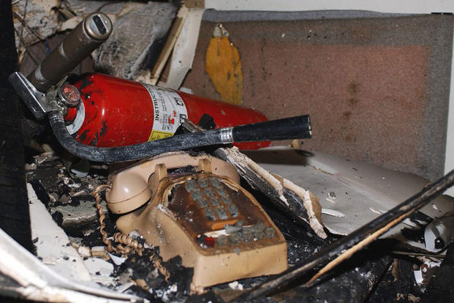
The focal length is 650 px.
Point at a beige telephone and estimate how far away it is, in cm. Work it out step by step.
Location: (198, 217)
Endpoints: (115, 172), (286, 266)
Apparent size = sqrt((286 - 115)^2 + (266 - 172)^2) = 195 px
Actual size ≈ 26.4 cm
Depth = focal length * actual size / apparent size = 650 * 26.4 / 195 = 88.0 cm
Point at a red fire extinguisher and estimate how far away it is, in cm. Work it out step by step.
Location: (134, 109)
Endpoints: (9, 78), (309, 135)
Apparent size = sqrt((309 - 9)^2 + (135 - 78)^2) = 305 px
Actual size ≈ 50.3 cm
Depth = focal length * actual size / apparent size = 650 * 50.3 / 305 = 107.2 cm
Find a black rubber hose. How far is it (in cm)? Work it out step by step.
Location: (185, 140)
Endpoints: (64, 146), (310, 129)
Apparent size = sqrt((310 - 64)^2 + (146 - 129)^2) = 247 px
Actual size ≈ 34.4 cm
Depth = focal length * actual size / apparent size = 650 * 34.4 / 247 = 90.5 cm
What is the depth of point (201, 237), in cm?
84.5
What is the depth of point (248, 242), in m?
0.86
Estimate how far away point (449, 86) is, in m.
1.17
